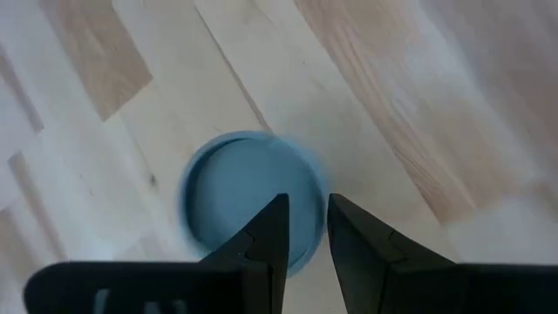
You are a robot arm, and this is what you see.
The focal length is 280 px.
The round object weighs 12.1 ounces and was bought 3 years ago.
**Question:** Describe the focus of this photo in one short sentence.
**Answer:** The photo is blurry, with soft edges on the round object and the surface.

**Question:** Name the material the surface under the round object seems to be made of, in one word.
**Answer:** Wood

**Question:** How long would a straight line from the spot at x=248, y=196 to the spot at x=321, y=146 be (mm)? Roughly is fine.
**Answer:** roughly 44 mm

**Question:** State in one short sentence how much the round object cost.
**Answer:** I can't tell its price from the photo.

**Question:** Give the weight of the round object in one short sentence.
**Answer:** The round object weighs 12.1 ounces.

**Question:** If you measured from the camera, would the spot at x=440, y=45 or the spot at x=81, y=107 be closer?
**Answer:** the spot at x=440, y=45

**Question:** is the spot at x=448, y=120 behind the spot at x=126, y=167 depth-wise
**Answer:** no

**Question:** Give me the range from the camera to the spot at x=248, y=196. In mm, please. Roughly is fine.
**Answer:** roughly 130 mm

